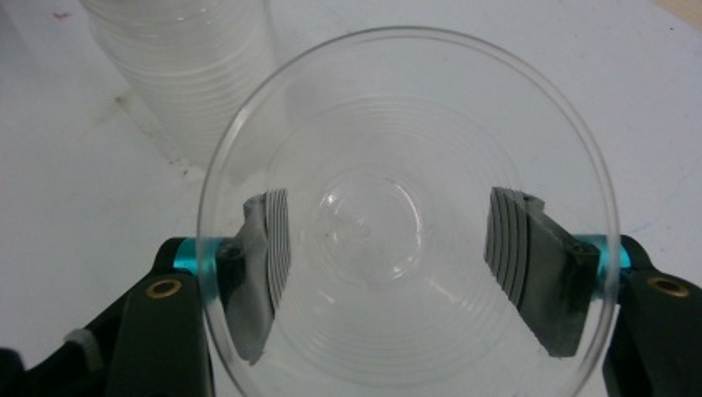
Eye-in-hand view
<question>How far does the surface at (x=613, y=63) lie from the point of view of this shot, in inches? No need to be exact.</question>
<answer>10 in</answer>
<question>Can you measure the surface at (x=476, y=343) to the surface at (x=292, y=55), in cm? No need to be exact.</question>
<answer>22 cm</answer>
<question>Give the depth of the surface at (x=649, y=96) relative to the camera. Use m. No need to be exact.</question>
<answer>0.25 m</answer>
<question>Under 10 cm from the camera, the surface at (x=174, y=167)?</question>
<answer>No</answer>
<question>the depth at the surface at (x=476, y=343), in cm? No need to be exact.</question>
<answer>10 cm</answer>
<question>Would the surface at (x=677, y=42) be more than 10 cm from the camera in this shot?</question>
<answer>Yes</answer>
